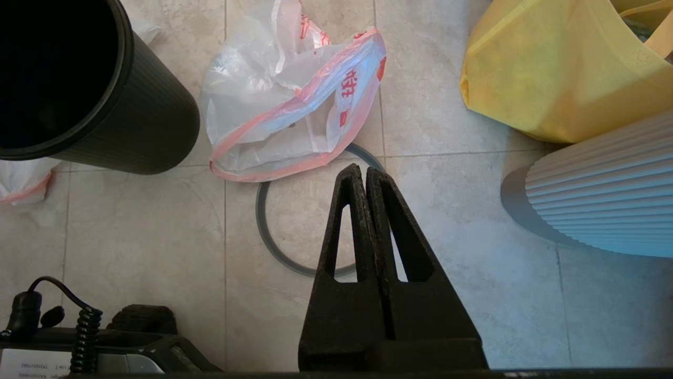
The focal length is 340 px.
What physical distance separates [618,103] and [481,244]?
314 mm

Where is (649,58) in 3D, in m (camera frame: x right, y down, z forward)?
(0.295, -0.125, 0.312)

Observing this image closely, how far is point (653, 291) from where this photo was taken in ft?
1.982

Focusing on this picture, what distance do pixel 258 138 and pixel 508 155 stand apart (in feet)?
1.524

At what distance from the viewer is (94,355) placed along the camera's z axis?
1.198 ft

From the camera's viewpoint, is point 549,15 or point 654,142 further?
point 549,15

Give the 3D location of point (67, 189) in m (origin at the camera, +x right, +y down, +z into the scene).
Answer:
(-0.535, -0.003, 0.647)

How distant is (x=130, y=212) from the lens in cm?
64.2

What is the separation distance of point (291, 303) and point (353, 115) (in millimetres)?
355

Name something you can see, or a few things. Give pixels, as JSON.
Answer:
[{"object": "hoop", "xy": [267, 237]}]

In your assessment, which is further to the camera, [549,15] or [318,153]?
[318,153]

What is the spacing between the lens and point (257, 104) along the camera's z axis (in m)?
0.563

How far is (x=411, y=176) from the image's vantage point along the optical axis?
0.638m

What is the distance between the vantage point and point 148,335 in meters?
0.424

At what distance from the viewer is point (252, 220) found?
0.637 meters

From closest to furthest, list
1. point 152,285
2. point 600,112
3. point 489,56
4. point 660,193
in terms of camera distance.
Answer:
point 660,193, point 600,112, point 489,56, point 152,285

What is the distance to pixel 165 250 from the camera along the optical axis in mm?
632

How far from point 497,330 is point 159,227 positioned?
0.658 m
